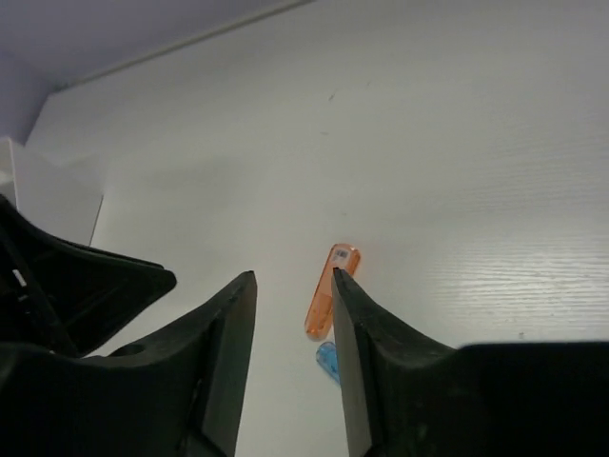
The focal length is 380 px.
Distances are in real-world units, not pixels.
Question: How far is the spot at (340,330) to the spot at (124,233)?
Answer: 17.6 inches

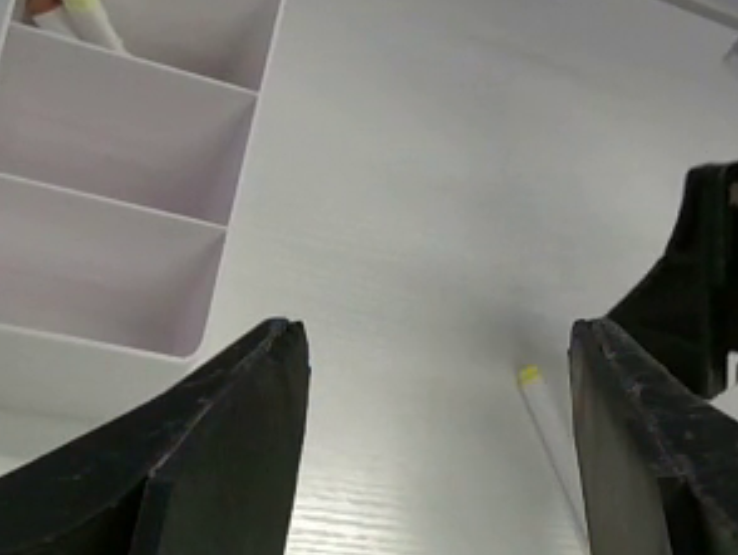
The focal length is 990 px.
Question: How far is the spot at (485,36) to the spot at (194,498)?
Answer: 22.4 inches

